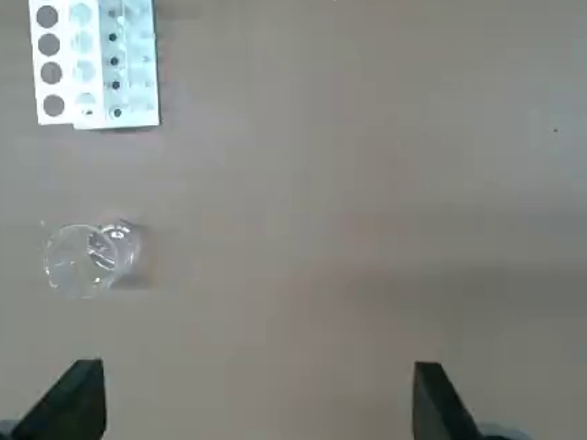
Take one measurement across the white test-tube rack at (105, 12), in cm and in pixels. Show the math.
Actual size ~ 13.9 cm
Edges: (30, 17), (153, 9)
Size in the image = sqrt((153 - 30)**2 + (17 - 9)**2) = 123 px
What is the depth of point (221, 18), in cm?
62.2
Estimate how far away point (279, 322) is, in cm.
64.2
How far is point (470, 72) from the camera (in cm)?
62.0
